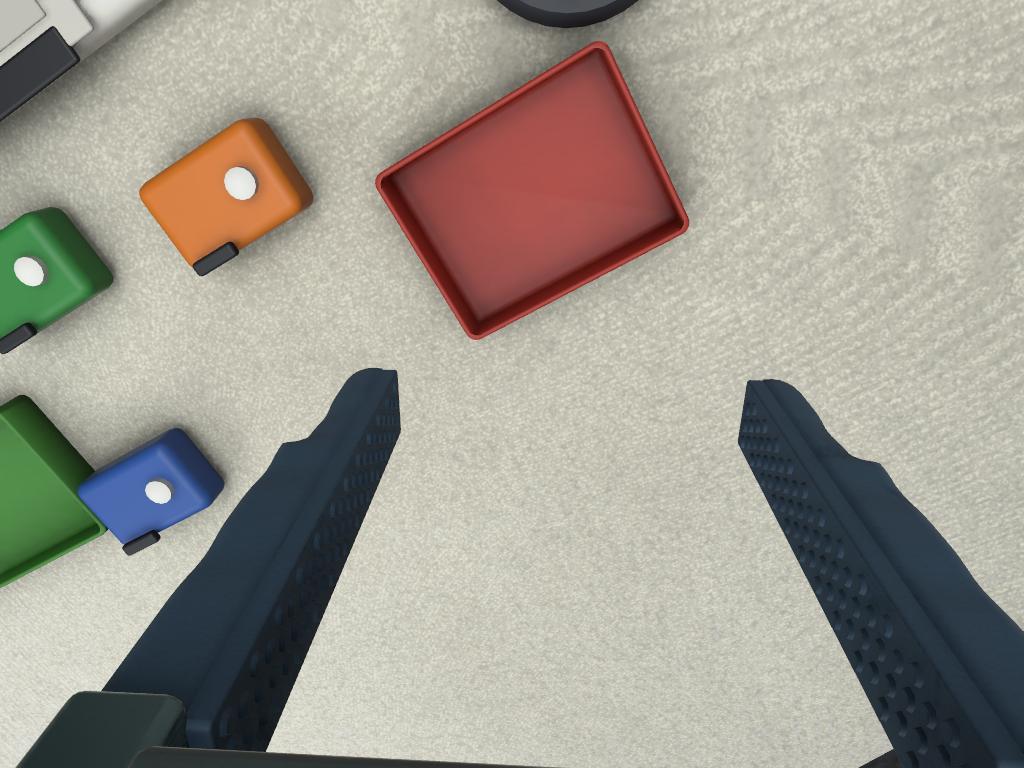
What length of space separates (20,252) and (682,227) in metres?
0.349

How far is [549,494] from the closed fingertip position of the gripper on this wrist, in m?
0.292

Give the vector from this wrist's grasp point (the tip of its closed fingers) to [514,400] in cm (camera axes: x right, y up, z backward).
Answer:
(-1.2, -0.5, -25.9)

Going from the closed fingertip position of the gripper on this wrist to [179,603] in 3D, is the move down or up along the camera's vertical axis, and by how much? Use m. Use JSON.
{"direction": "down", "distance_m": 0.023}

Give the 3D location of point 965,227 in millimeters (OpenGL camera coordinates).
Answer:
(240, 83, -371)

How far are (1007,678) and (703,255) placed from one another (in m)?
0.326

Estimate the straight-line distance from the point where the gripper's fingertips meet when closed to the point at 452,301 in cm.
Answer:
21.9

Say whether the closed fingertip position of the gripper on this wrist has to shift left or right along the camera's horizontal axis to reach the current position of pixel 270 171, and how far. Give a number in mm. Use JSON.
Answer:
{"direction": "left", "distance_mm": 135}

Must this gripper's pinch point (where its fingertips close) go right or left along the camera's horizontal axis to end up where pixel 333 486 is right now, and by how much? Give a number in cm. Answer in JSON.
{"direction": "left", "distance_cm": 4.4}

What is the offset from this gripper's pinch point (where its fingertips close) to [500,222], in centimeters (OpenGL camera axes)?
(-2.0, 9.3, -21.4)

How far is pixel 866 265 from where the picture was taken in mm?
382

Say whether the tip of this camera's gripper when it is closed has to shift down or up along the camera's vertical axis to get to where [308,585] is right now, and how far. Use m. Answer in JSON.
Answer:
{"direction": "down", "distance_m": 0.025}

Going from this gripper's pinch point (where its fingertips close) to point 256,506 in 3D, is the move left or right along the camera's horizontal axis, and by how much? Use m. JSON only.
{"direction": "left", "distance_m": 0.054}

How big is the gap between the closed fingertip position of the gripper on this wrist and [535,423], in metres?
0.265

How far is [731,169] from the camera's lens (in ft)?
1.202

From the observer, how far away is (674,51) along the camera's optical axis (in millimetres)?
346

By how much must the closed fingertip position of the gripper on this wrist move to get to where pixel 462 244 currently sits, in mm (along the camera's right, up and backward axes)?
(-41, 82, -220)

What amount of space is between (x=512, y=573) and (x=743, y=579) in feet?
0.507

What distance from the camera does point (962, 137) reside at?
1.161 feet

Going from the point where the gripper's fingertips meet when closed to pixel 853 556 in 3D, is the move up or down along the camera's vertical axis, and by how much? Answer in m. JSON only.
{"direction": "down", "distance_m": 0.021}
